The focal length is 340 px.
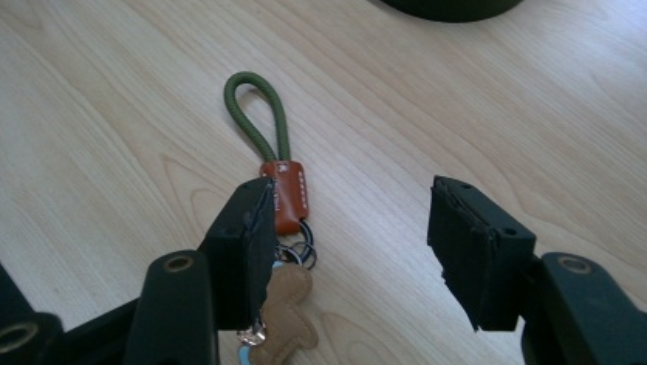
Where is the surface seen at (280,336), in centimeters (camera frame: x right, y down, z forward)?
(-2.0, 7.3, 16.0)

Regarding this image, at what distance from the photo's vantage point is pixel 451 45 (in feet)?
0.74

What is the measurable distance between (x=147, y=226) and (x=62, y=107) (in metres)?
0.10

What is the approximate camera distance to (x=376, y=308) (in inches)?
6.83

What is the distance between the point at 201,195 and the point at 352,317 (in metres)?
0.11

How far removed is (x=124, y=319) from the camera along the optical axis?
63 mm

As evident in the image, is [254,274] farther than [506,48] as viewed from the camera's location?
No

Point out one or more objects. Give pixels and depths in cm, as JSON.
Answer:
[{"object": "tan charm", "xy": [287, 311], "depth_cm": 16.2}]

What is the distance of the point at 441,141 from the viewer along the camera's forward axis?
0.20 metres

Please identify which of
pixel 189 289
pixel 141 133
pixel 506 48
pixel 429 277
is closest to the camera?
pixel 189 289

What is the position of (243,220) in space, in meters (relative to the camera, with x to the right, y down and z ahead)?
(-0.018, 0.009, 0.078)

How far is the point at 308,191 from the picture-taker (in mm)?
194

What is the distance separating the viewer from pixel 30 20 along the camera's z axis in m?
0.23

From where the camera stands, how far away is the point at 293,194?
0.594ft

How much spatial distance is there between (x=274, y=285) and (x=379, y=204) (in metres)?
0.07

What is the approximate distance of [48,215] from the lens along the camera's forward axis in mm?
189

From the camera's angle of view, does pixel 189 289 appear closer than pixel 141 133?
Yes

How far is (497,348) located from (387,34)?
0.20 metres
